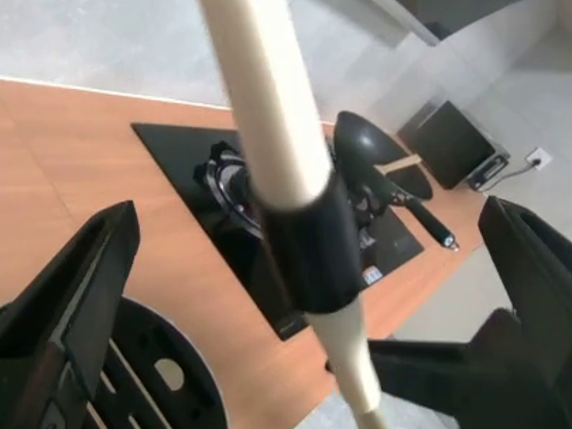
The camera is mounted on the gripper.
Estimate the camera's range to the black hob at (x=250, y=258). 73.2 cm.
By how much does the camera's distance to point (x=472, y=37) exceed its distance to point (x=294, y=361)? 81.5 cm.
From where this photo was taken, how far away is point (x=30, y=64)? 65.2 cm.
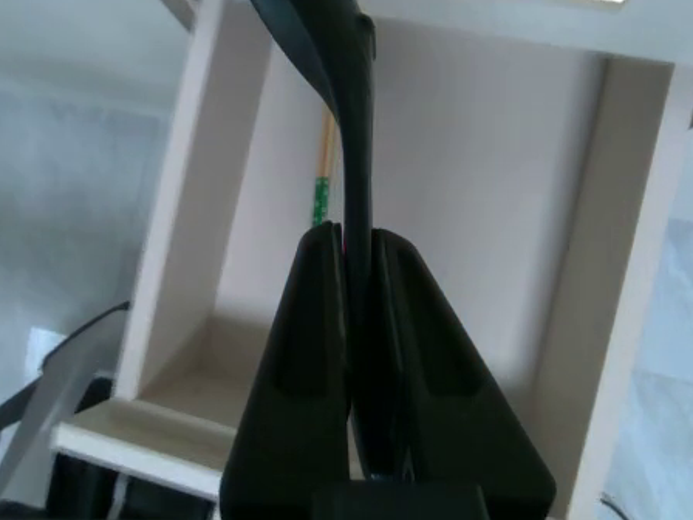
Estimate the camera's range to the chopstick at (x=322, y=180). 51.0 cm.
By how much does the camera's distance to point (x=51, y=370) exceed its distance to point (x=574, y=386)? 29.0 cm.
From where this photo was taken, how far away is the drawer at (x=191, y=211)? 41.4 cm.
